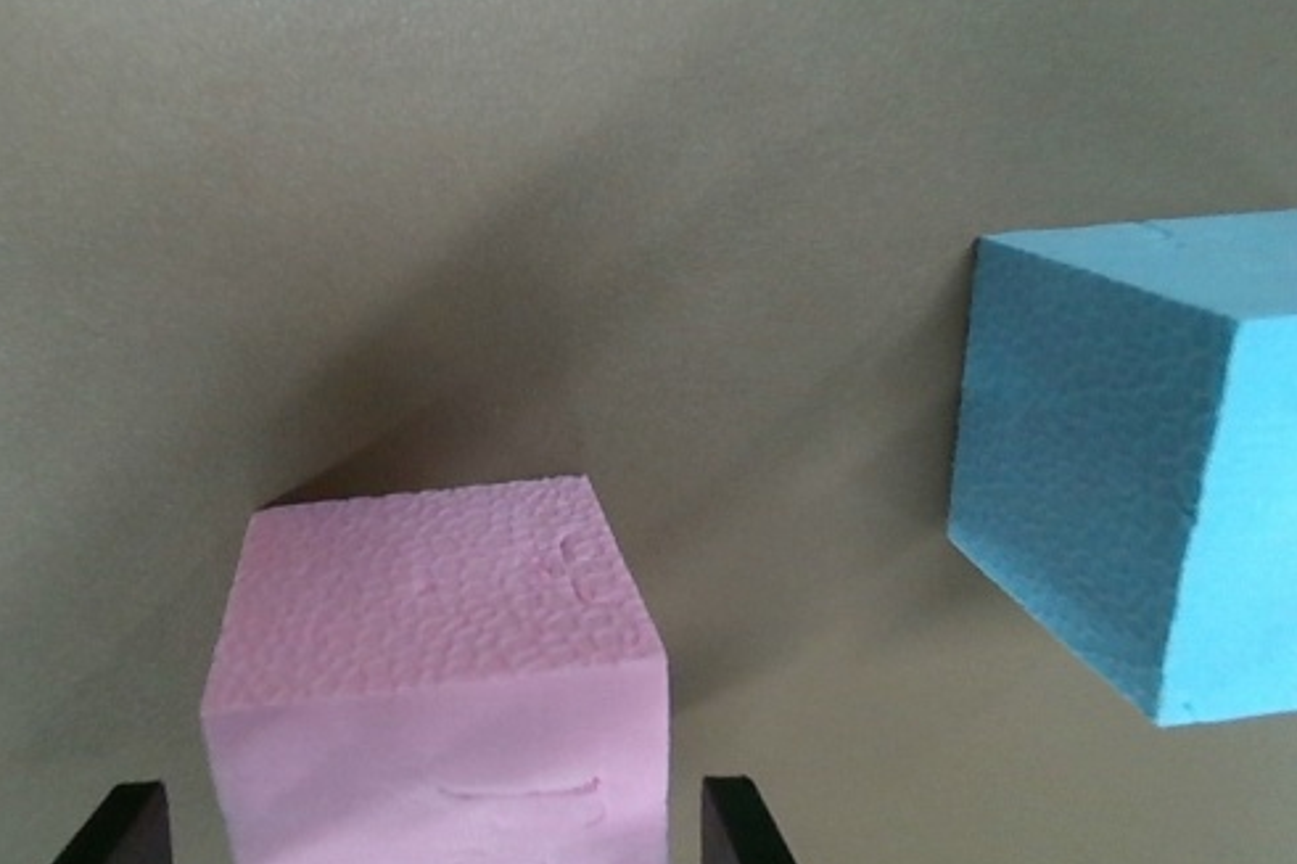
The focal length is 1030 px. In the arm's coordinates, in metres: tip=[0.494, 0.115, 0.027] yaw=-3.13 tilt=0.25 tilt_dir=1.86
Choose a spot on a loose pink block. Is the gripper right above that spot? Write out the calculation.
Loose pink block: pixel (437, 772)
Where the gripper would land: (435, 807)
Error right in the picture: about 0.000 m
Error up in the picture: about 0.028 m
Picture right, in the arm's axes = (cos(yaw), sin(yaw)) = (cos(-3.13), sin(-3.13)) = (-1.000, -0.012)
Picture up, in the arm's axes = (-sin(yaw), cos(yaw)) = (0.012, -1.000)
Move = error right * picture right + error up * picture up = 0.000 * (-1.000, -0.012) + 0.028 * (0.012, -1.000) = (0.000, -0.028) m
Goal = tip + move = (0.494, 0.115) + (0.000, -0.028) = (0.494, 0.087) m
Distance to move = sqrt(0.000^2 + (-0.028)^2) = 0.028 m
Lined up (within 0.02 m)? 0.028 >= 0.02, so no
